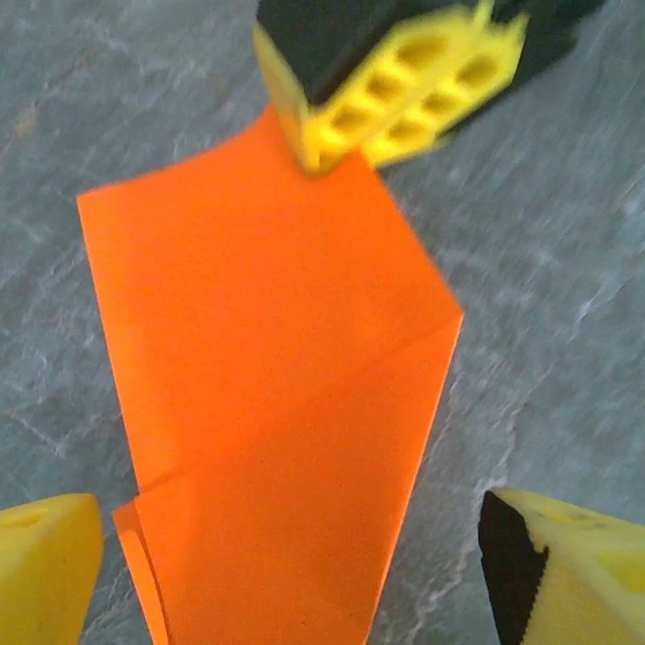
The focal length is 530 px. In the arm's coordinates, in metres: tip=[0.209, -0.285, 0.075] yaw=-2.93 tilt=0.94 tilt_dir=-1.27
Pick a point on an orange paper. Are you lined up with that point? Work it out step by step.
Orange paper: pixel (226, 312)
Going straight down, the gripper lands at: (317, 548)
Error right in the picture ~ -0.020 m
Error up in the picture ~ 0.060 m
Picture right, in the arm's axes = (cos(yaw), sin(yaw)) = (cos(-2.93), sin(-2.93)) = (-0.978, -0.210)
Picture up, in the arm's axes = (-sin(yaw), cos(yaw)) = (0.210, -0.978)
Move = error right * picture right + error up * picture up = -0.020 * (-0.978, -0.210) + 0.060 * (0.210, -0.978) = (0.032, -0.054) m
Target = tip + move = (0.209, -0.285) + (0.032, -0.054) = (0.241, -0.339) m
Distance to move = sqrt(0.032**2 + (-0.054)**2) = 0.063 m
Lined up (within 0.02 m)? 0.063 >= 0.02, so no
